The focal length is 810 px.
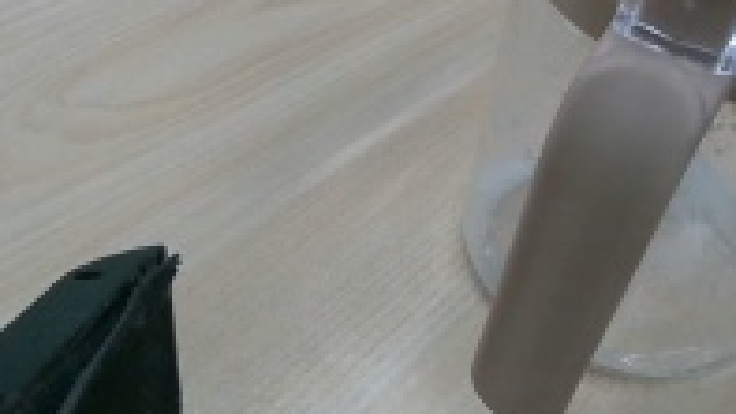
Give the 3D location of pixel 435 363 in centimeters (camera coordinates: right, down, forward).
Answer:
(1.5, 3.4, 17.3)

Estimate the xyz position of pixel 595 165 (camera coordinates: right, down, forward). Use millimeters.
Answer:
(29, -5, 102)

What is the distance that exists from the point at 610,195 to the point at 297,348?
0.296ft

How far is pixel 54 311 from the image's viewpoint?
8.1 cm

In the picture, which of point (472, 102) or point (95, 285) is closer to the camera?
point (95, 285)

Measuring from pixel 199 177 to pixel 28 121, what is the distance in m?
0.05

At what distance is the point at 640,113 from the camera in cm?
9.8

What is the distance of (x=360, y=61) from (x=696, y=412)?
139 millimetres

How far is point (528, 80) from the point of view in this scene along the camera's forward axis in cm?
14.8

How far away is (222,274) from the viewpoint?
186 millimetres

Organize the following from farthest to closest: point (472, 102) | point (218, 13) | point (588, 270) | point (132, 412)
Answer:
point (218, 13), point (472, 102), point (588, 270), point (132, 412)

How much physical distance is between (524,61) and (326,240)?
2.77 inches

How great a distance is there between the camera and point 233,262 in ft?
0.62

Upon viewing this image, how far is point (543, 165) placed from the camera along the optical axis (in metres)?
0.11

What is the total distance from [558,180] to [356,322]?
0.08m

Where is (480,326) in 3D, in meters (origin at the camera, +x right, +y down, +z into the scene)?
(0.025, 0.027, 0.181)

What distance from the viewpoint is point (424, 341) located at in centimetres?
17.7

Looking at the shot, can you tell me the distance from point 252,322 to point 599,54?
10.3 cm

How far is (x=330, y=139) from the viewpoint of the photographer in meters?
0.22

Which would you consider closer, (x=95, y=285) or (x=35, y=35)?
(x=95, y=285)

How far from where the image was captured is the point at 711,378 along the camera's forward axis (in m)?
0.17

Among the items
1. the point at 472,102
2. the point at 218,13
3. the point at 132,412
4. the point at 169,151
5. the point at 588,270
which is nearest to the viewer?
the point at 132,412

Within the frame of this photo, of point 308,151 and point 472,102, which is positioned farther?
point 472,102
